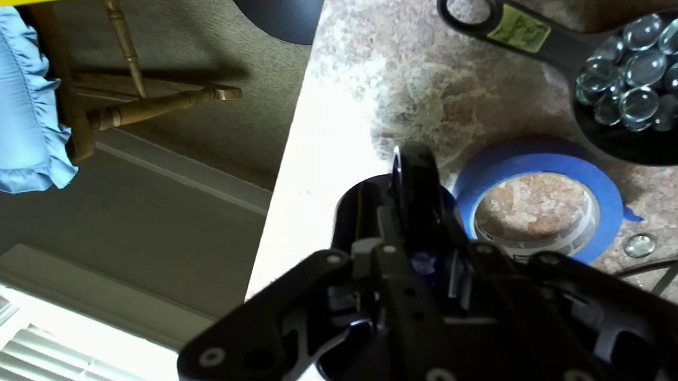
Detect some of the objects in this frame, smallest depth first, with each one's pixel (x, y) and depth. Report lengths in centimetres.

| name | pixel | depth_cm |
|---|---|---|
| black ladle | [510, 25] | 19.7 |
| clear glass bead | [640, 34] | 20.9 |
| clear glass bead | [611, 50] | 21.6 |
| clear glass bead | [646, 67] | 21.7 |
| clear glass bead | [597, 74] | 21.8 |
| clear glass bead | [618, 87] | 22.2 |
| clear glass bead | [636, 104] | 22.4 |
| clear glass bead | [585, 97] | 22.9 |
| clear glass bead | [633, 126] | 23.1 |
| clear glass bead | [606, 112] | 23.3 |
| blue tape roll | [596, 228] | 25.8 |
| clear glass bead | [641, 245] | 28.7 |
| light blue chair cushion | [33, 156] | 53.4 |
| wooden chair | [139, 107] | 67.1 |

